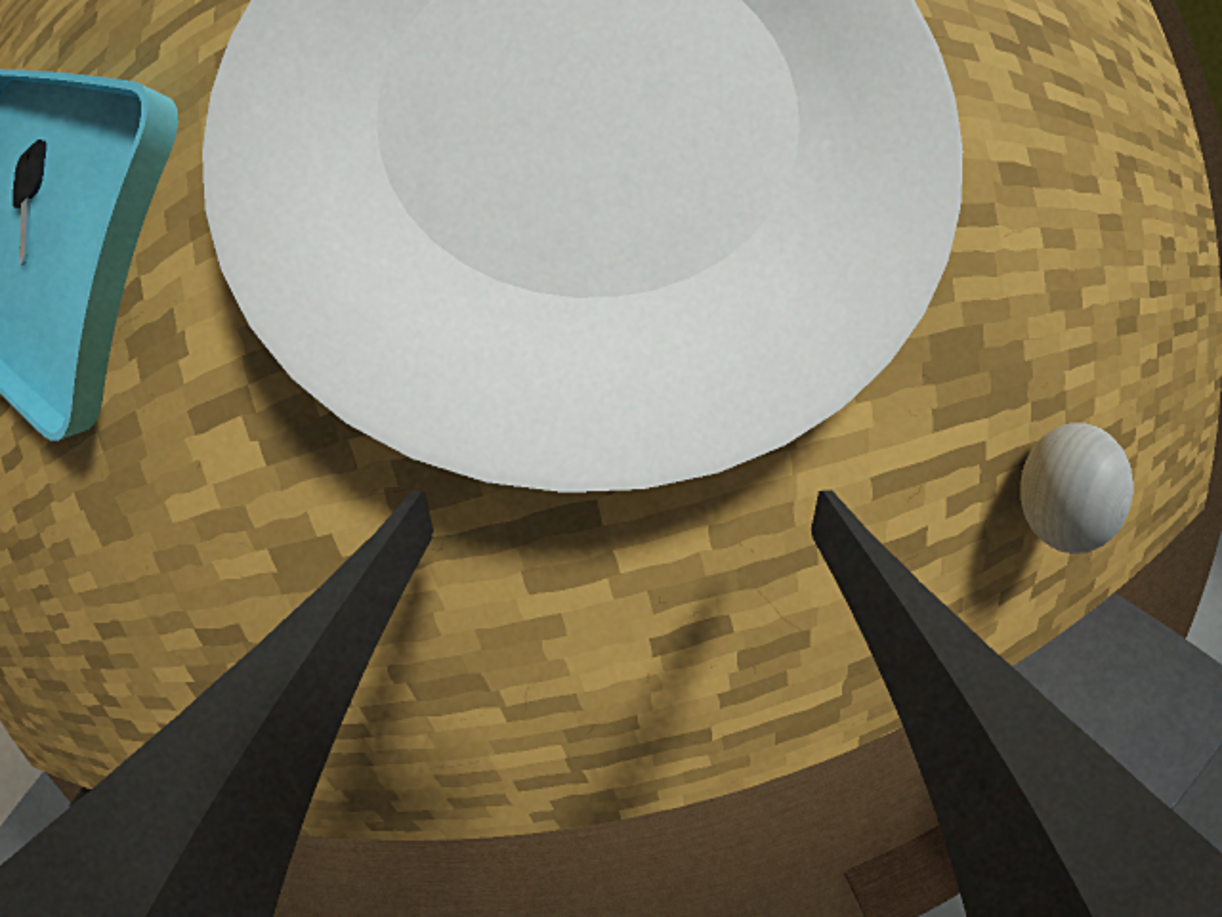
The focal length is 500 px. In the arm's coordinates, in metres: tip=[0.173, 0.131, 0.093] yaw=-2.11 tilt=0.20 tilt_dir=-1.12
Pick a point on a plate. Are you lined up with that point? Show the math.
Plate: at (583, 220)
Where the gripper would land: (610, 475)
Offset right in the picture ≈ -0.006 m
Offset up in the picture ≈ 0.067 m
Picture right, in the arm's axes = (cos(yaw), sin(yaw)) = (cos(-2.11), sin(-2.11)) = (-0.513, -0.858)
Picture up, in the arm's axes = (-sin(yaw), cos(yaw)) = (0.858, -0.513)
Move = offset right · picture right + offset up · picture up = -0.006 · (-0.513, -0.858) + 0.067 · (0.858, -0.513) = (0.061, -0.029) m
Goal = tip + move = (0.173, 0.131) + (0.061, -0.029) = (0.234, 0.102) m
Length of the move = √(0.061² + (-0.029)²) = 0.068 m
Lined up (within 0.02 m)? 0.068 ≥ 0.02, so no
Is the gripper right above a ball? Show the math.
Ball: at (1075, 488)
Where the gripper would land: (610, 475)
Offset right in the picture ≈ 0.153 m
Offset up in the picture ≈ -0.001 m
Picture right, in the arm's axes = (cos(yaw), sin(yaw)) = (cos(-2.11), sin(-2.11)) = (-0.513, -0.858)
Picture up, in the arm's axes = (-sin(yaw), cos(yaw)) = (0.858, -0.513)
Move = offset right · picture right + offset up · picture up = 0.153 · (-0.513, -0.858) + (-0.001) · (0.858, -0.513) = (-0.079, -0.131) m
Goal = tip + move = (0.173, 0.131) + (-0.079, -0.131) = (0.094, 0.000) m
Length of the move = √((-0.079)² + (-0.131)²) = 0.153 m
Lined up (within 0.02 m)? 0.153 ≥ 0.02, so no
